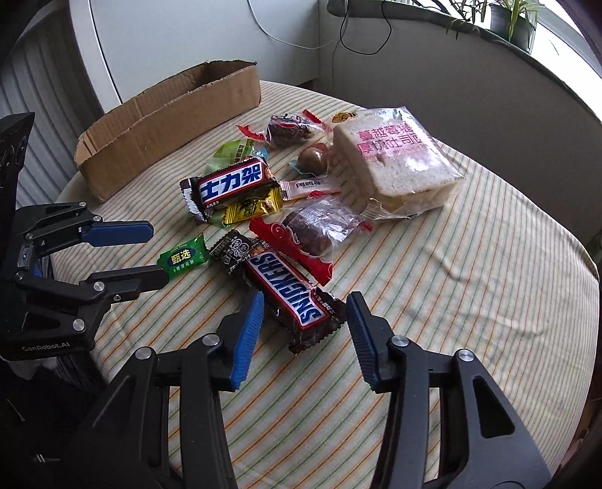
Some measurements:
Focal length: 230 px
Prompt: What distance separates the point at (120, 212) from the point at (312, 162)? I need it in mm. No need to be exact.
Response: 203 mm

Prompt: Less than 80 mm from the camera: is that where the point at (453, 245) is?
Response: No

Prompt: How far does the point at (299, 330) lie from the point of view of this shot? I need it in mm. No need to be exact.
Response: 114 mm

